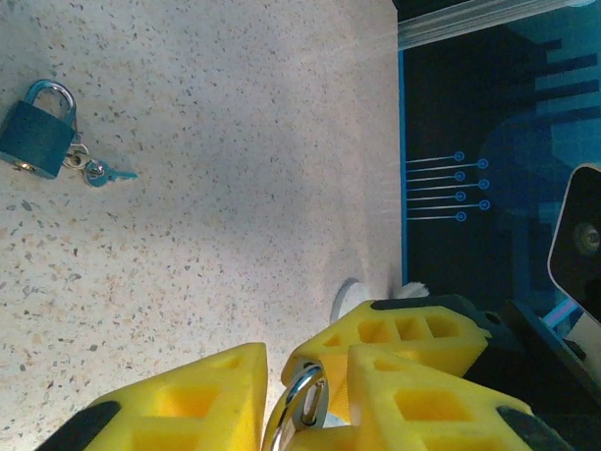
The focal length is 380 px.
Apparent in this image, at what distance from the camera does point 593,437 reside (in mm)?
98

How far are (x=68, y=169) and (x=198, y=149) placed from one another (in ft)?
0.293

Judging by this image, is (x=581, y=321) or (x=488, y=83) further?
(x=488, y=83)

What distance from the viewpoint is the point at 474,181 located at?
26.58 inches

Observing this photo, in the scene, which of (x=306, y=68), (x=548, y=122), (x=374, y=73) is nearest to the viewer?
(x=306, y=68)

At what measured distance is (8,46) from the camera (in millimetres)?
161

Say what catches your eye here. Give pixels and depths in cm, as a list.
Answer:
- steel shackle (294, 407): 9.6 cm

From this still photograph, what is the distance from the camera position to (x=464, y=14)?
68.2 cm

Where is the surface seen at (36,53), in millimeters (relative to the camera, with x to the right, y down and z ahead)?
(-119, -78, 171)

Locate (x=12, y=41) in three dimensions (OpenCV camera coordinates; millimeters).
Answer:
(-124, -79, 163)

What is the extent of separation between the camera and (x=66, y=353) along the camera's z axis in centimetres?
17.6

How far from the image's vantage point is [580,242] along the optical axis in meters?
0.112

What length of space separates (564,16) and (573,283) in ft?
2.359

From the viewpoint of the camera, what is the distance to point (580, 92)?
1.987 ft

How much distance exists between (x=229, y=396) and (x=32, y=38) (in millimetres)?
187

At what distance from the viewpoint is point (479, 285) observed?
2.145 ft

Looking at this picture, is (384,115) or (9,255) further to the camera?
(384,115)
